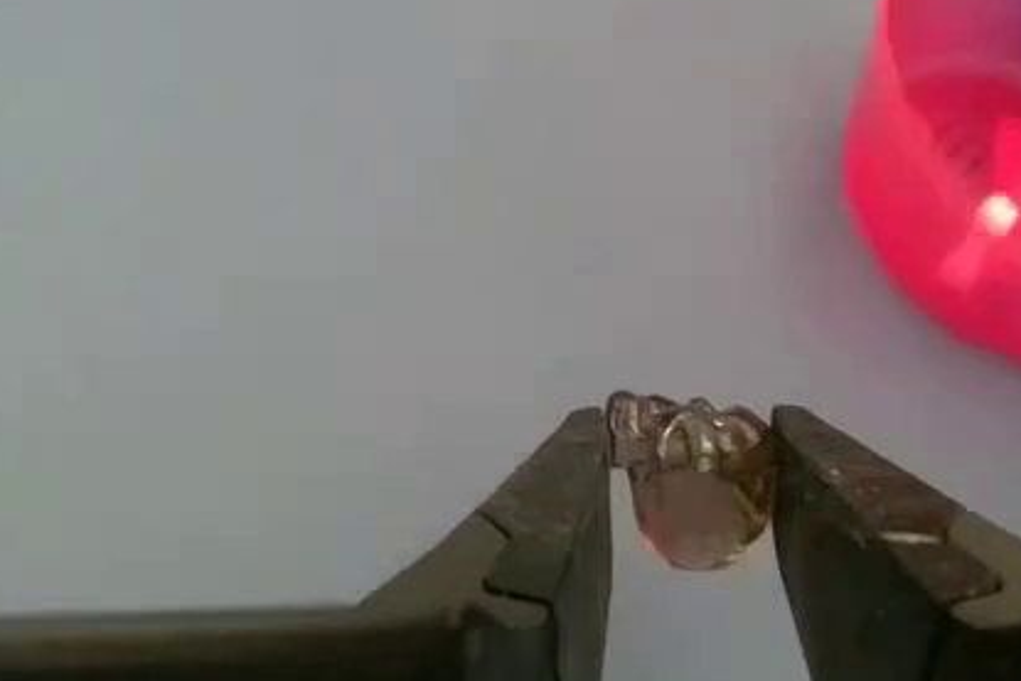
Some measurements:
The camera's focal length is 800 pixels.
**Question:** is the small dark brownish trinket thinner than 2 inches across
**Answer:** yes

